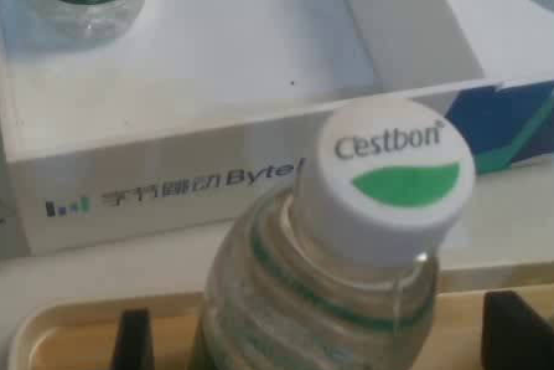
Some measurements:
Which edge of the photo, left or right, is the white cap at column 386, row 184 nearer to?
Right
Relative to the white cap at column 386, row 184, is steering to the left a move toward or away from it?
Away from
